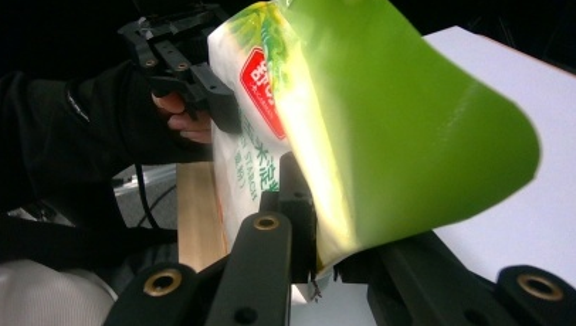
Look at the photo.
[request] From where this photo was taken, how far away is pixel (53, 9) in cm? Just the number.
[reply] 63.4
[request] Pixel (535, 204) further away than pixel (4, 209)? True or false?
[reply] False.
[request] Need the farther of pixel (109, 238) and pixel (538, 244) from the camera.
[reply] pixel (109, 238)
[request] what is distance between pixel (538, 244) and pixel (40, 230)
Use cm. Just the number.
[reply] 49.2
[request] depth of pixel (40, 230)
Use cm. Just the number.
[reply] 33.1
